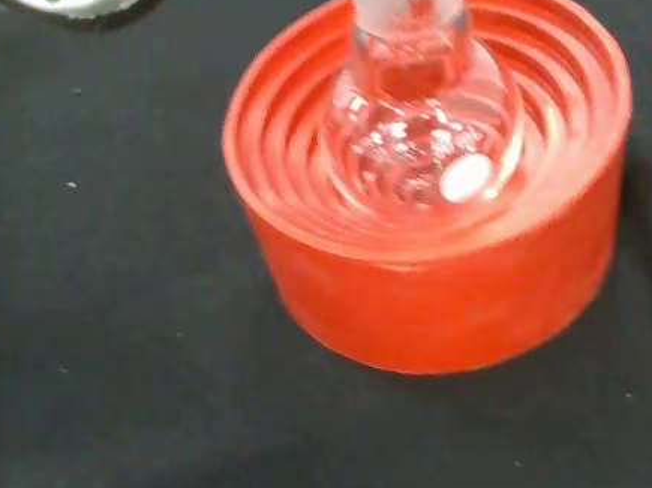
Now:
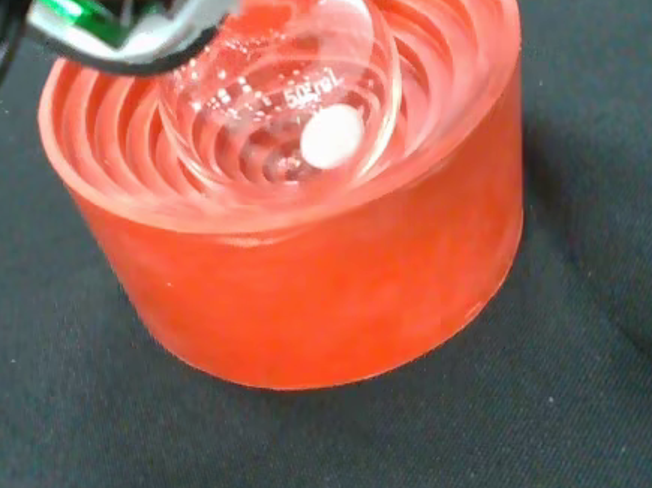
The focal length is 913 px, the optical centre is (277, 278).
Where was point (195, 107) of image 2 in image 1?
[355, 148]
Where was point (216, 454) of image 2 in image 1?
[354, 423]
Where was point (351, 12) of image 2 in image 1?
[488, 78]
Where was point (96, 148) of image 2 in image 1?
[267, 173]
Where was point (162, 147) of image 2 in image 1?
[315, 167]
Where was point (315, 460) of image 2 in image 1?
[435, 433]
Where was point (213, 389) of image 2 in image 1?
[349, 369]
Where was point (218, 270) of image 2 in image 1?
[373, 285]
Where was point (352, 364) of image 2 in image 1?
[468, 358]
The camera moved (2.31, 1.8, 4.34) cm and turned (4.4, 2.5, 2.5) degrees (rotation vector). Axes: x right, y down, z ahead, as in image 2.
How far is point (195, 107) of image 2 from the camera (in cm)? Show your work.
Match in image 1: (355, 148)
Lens distortion: small
Without the rotation = (355, 148) rotated by (-4.4, -2.5, -2.5) degrees = (310, 217)
Disparity in x = 310 - 195 = 115 px
Pixels from centre = 310 - 277 = 33 px
Depth = (focal length * move right - pixels from centre * move ahead) / disparity = (913 * 2.31 - 33 * 4.34) / 115 = (2109.03 - 143.22) / 115 = 1965.81 / 115 = 17.1 cm
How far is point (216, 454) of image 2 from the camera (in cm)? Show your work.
Match in image 1: (354, 423)
Lens distortion: small
Without the rotation = (354, 423) rotated by (-4.4, -2.5, -2.5) degrees = (323, 493)
Disparity in x = 323 - 216 = 107 px
Pixels from centre = 323 - 277 = 46 px
Depth = (focal length * move right - pixels from centre * move ahead) / disparity = (913 * 2.31 - 46 * 4.34) / 107 = (2109.03 - 199.64) / 107 = 1909.39 / 107 = 17.8 cm
